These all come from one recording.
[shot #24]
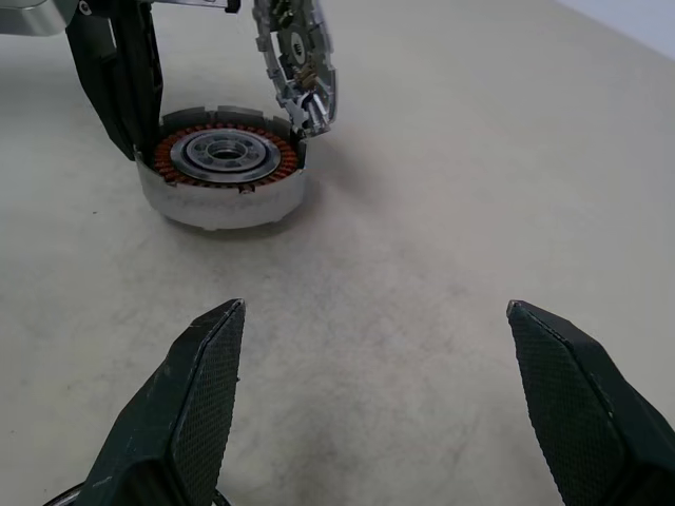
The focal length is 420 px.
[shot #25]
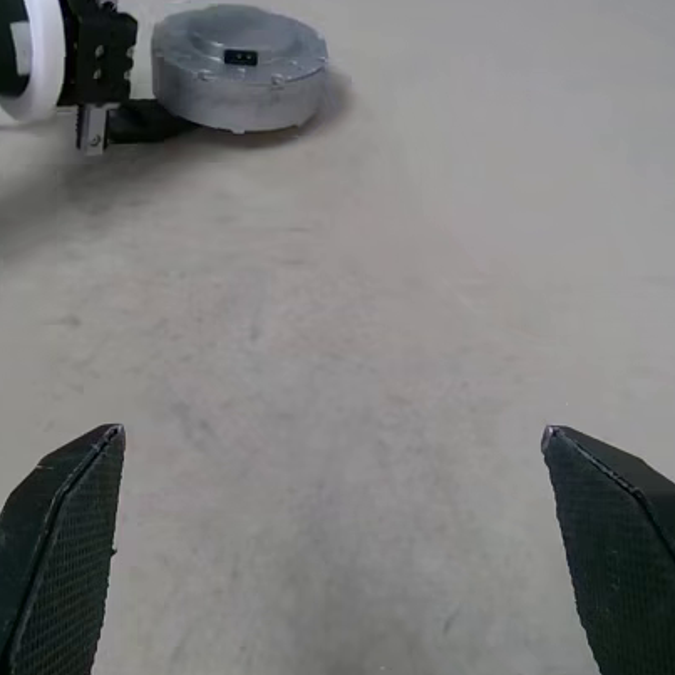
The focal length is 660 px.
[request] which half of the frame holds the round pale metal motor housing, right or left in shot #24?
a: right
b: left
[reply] b
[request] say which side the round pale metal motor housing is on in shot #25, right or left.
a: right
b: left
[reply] b
